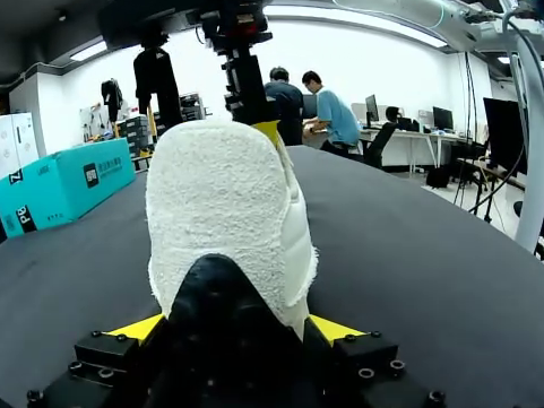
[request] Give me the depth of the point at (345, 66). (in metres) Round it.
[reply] Around 3.1 m
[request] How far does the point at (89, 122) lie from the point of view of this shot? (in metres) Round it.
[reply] Around 2.7 m
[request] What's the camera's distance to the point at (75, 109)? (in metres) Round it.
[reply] Around 2.6 m
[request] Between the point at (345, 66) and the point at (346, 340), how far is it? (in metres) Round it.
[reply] Around 3.8 m
